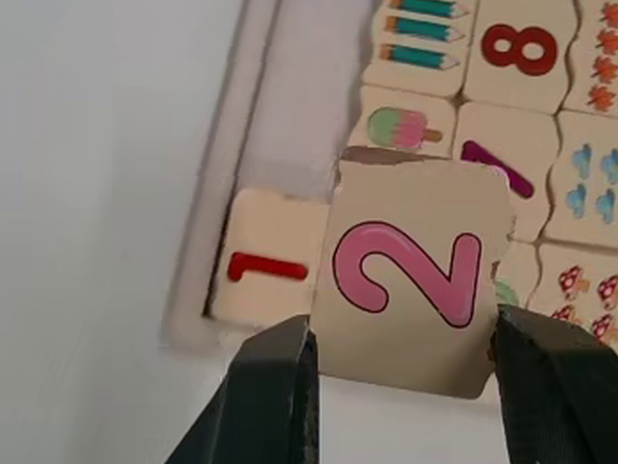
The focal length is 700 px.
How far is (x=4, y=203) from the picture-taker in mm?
198

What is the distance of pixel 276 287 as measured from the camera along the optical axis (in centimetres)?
18.5

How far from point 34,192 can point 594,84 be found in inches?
6.21

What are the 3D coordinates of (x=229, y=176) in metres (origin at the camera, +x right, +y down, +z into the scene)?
(-0.022, -0.015, 0.194)

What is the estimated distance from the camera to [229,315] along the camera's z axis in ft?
0.607

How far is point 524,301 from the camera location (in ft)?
0.596

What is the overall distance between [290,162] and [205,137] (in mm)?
25

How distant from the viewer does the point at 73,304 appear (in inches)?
7.52

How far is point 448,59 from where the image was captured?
19.6 cm

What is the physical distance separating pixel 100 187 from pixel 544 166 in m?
0.122

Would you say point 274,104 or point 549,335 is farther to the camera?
point 274,104

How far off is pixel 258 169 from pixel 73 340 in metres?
0.067

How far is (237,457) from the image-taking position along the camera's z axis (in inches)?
2.54

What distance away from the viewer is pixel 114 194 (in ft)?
0.644

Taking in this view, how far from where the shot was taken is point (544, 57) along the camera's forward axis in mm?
194

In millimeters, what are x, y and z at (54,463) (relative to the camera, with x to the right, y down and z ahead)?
(-67, 61, 183)

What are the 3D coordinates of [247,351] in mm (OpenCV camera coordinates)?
(-7, 14, 84)

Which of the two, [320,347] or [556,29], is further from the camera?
[556,29]

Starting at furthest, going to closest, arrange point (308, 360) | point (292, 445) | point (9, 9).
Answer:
1. point (9, 9)
2. point (308, 360)
3. point (292, 445)

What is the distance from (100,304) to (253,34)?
86 millimetres

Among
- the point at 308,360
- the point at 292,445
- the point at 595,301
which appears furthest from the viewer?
the point at 595,301

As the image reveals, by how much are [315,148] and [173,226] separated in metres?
0.044

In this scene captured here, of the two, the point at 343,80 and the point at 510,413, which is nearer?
the point at 510,413
